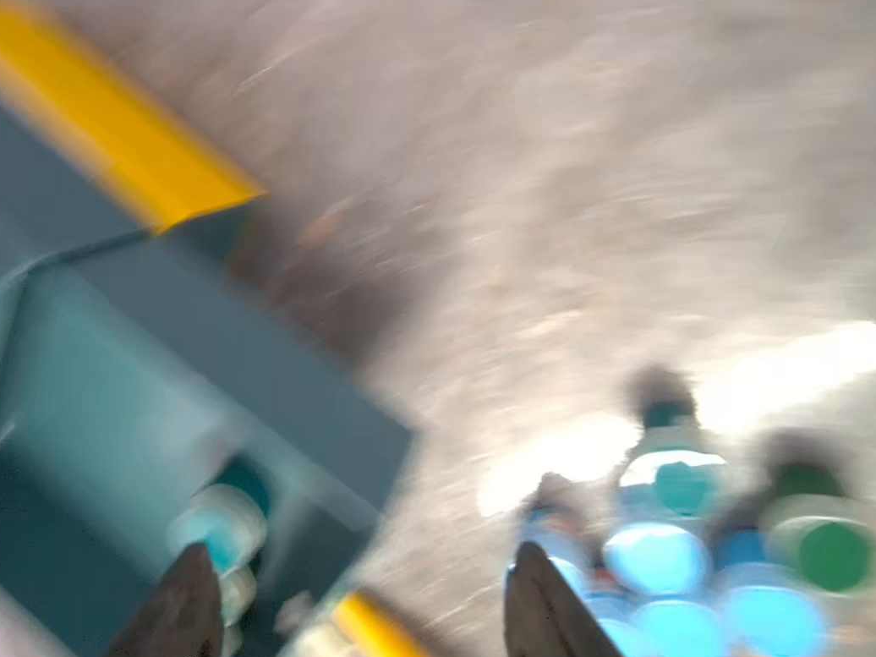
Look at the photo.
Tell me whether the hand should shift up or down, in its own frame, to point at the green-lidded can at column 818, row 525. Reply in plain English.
It's down in the gripper's frame.
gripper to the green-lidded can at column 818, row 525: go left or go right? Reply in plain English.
I'm going with right.
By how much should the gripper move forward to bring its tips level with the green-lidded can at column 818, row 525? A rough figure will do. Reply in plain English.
About 85 millimeters, forward only.
